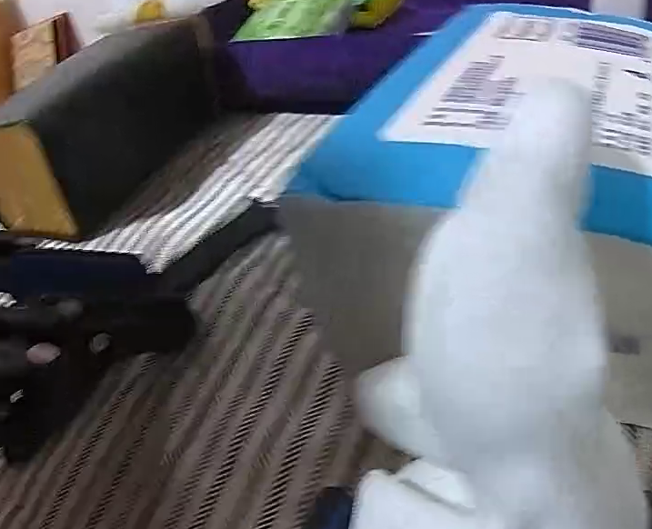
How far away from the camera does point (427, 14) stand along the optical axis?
1.264 ft

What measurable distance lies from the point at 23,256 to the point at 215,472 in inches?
3.63

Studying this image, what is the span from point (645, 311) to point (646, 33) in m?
0.131

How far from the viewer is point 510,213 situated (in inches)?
2.96

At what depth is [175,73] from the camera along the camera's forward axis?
0.882 ft

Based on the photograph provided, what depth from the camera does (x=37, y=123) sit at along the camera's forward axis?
0.682 feet

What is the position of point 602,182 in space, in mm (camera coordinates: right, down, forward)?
(51, -17, 96)

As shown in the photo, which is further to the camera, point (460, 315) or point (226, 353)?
point (226, 353)

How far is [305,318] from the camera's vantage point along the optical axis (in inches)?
6.70

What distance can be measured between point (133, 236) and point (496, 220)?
0.188 meters

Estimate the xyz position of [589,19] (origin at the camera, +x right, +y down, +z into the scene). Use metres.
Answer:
(0.091, -0.097, 0.181)

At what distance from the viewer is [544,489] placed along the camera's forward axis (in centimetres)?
7.5

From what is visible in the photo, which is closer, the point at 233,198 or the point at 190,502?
the point at 190,502

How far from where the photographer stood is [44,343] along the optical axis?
0.118m

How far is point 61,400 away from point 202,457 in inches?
1.78

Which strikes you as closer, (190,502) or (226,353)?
(190,502)

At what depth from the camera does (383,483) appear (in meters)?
0.098
